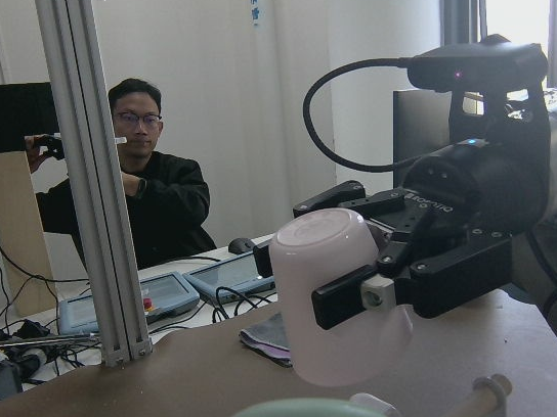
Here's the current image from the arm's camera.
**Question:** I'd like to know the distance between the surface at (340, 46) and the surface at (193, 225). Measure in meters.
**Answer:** about 1.41 m

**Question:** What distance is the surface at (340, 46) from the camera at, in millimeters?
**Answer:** about 2499 mm

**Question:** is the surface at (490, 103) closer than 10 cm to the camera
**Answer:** no

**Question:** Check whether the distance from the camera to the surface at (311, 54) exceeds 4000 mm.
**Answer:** no

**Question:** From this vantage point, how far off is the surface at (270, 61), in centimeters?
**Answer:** about 271 cm

